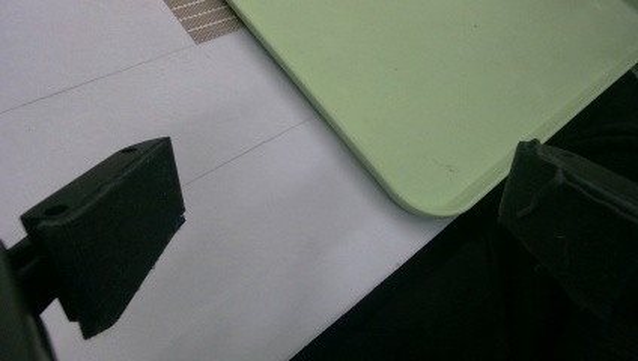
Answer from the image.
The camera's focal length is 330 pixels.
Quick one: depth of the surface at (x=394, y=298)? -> 0.186 m
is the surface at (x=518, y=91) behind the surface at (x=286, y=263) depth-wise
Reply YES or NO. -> YES
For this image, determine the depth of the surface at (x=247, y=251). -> 0.171 m
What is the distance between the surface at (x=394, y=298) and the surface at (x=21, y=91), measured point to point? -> 0.246 m
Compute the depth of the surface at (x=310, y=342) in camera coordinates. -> 0.159 m
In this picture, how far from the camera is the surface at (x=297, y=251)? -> 0.176 m
